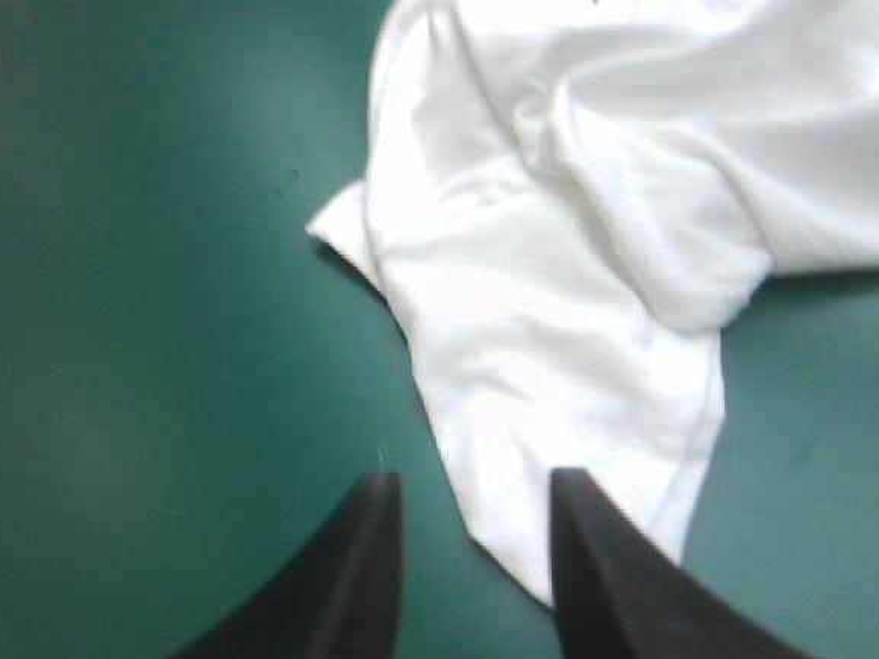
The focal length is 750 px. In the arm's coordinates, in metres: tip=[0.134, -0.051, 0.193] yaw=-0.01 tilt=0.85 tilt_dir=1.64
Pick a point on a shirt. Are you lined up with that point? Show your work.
Shirt: pixel (566, 411)
Going straight down, the gripper lands at: (517, 617)
Offset right in the picture ≈ 0.020 m
Offset up in the picture ≈ 0.066 m
Picture right, in the arm's axes = (cos(yaw), sin(yaw)) = (cos(-0.01), sin(-0.01)) = (1.000, -0.010)
Picture up, in the arm's axes = (-sin(yaw), cos(yaw)) = (0.010, 1.000)
Move = offset right * picture right + offset up * picture up = 0.020 * (1.000, -0.010) + 0.066 * (0.010, 1.000) = (0.021, 0.066) m
New position = tip + move = (0.134, -0.051) + (0.021, 0.066) = (0.155, 0.015) m
Distance to move = sqrt(0.021^2 + 0.066^2) = 0.069 m
Lined up (within 0.02 m)? 0.069 >= 0.02, so no
